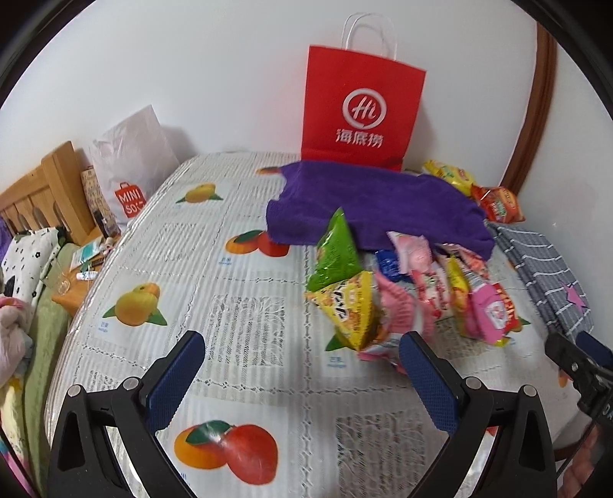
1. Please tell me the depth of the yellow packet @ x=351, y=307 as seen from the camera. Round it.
19 centimetres
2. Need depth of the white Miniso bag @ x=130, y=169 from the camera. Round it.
39 centimetres
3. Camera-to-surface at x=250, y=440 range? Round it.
14 centimetres
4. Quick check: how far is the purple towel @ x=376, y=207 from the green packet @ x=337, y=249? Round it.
20 centimetres
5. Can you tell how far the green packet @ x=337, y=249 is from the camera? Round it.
23 centimetres
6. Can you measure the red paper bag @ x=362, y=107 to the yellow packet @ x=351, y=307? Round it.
38 centimetres
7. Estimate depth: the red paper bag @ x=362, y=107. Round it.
36 centimetres
